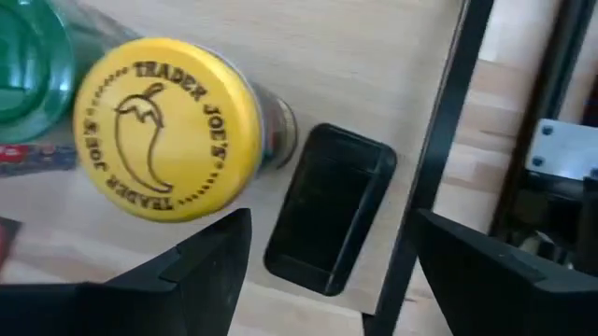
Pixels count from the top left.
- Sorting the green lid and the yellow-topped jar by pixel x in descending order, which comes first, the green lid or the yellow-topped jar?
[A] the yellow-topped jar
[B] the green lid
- [A]
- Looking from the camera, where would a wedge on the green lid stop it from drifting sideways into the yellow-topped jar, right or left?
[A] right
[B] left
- [A]
